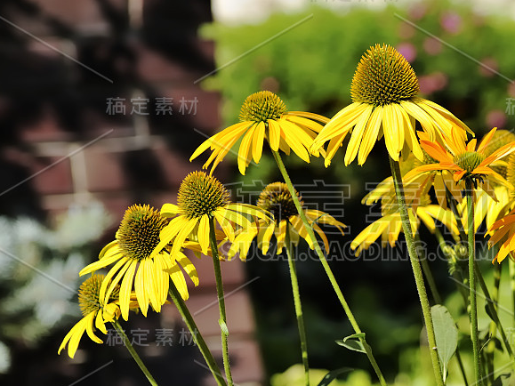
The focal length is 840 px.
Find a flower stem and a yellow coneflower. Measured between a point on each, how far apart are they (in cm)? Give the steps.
Flower stem: at (329, 269), depth ~ 56.5 cm
Yellow coneflower: at (384, 110), depth ~ 58.6 cm
Difference across the image ~ 11.6 cm
Depth difference = 58.6 - 56.5 = 2.1 cm
Distance = sqrt(difference across the image**2 + depth difference**2) = sqrt(11.6**2 + 2.1**2) = 11.8 cm
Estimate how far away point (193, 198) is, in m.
0.596
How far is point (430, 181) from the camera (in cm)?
64.0
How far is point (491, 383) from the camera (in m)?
0.647
